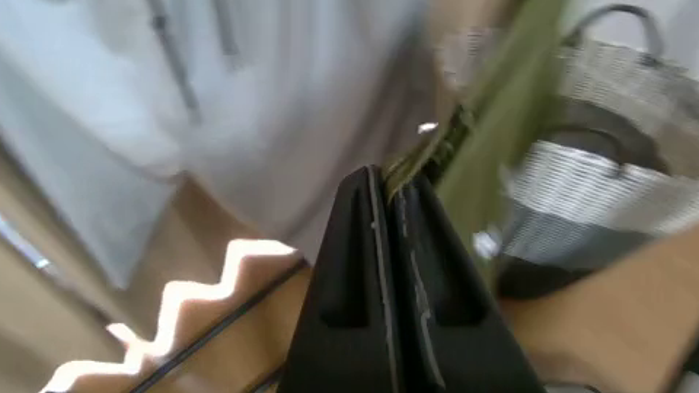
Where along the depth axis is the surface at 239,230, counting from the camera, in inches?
39.7 in.
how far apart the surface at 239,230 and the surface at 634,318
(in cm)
I get 88.4 cm.
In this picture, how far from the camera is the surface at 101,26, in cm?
It's 43.6 cm away.
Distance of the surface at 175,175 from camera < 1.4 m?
Yes
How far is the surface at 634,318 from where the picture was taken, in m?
Maybe 1.031 m.
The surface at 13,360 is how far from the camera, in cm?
It's about 82.1 cm away.
